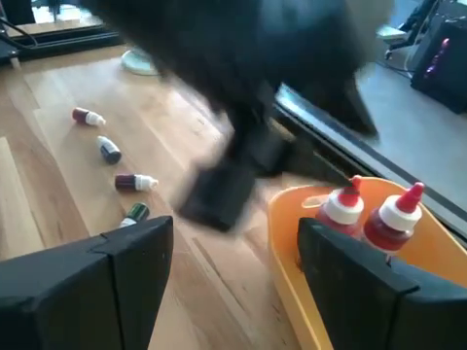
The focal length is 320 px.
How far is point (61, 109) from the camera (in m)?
0.478
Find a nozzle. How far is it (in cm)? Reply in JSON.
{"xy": [409, 200], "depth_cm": 24.4}
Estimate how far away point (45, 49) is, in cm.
58.5
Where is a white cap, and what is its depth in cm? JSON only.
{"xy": [402, 220], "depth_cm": 24.9}
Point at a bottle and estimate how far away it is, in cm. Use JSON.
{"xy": [339, 213], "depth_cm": 25.1}
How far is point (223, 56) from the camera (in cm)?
15.2
